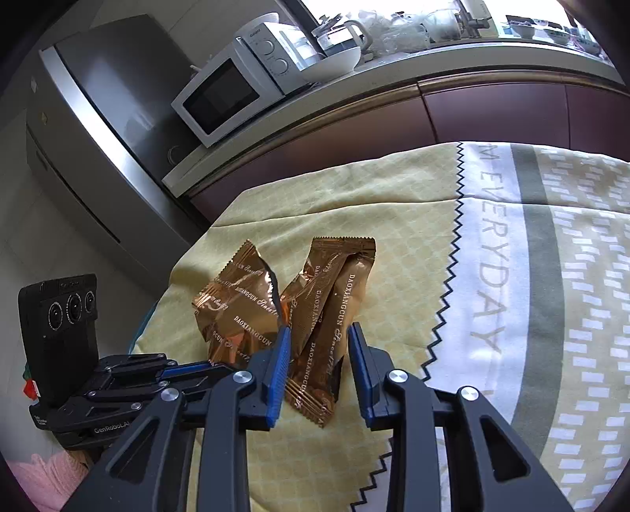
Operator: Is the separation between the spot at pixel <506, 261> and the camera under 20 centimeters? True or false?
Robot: True.
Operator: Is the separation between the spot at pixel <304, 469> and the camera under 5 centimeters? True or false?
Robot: False.
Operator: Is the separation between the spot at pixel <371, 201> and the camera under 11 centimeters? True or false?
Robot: False.
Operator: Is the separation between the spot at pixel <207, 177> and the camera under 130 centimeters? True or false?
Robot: True.
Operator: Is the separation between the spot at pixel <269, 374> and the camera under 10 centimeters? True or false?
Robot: True.
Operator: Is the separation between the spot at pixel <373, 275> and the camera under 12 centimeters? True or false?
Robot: False.
